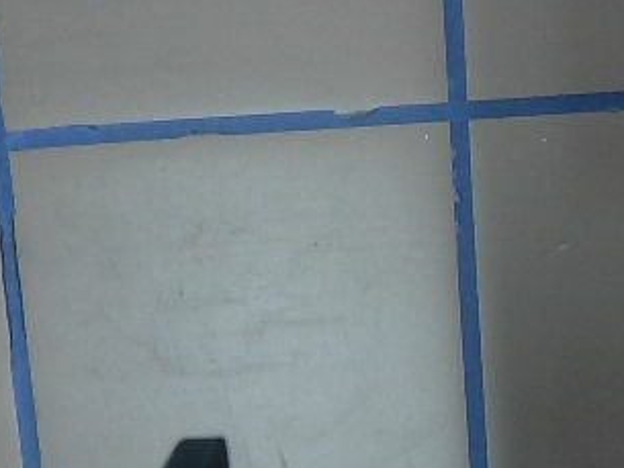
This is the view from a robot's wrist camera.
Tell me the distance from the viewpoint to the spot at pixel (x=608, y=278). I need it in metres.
~0.482 metres
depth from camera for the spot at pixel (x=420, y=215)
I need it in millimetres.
~492 millimetres
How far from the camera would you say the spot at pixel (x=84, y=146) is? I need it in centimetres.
~51.2 centimetres
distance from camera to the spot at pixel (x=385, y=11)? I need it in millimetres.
~482 millimetres
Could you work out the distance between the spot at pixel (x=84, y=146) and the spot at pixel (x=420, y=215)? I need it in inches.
~6.9 inches
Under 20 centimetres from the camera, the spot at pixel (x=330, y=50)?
nope
